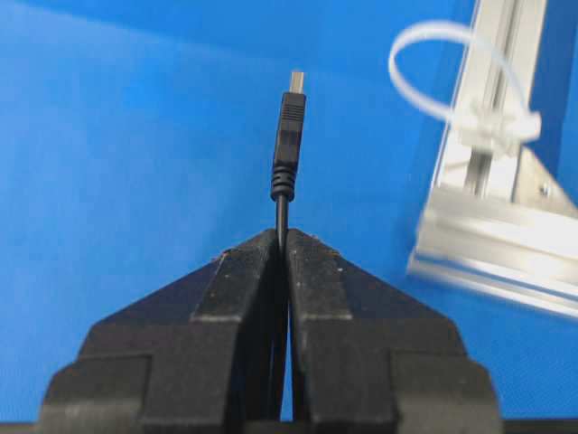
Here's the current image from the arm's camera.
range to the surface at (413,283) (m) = 0.24
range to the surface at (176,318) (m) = 0.08
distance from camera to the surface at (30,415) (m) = 0.22
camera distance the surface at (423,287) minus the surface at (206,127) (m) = -0.04
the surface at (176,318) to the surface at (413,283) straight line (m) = 0.17
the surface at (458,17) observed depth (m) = 0.30
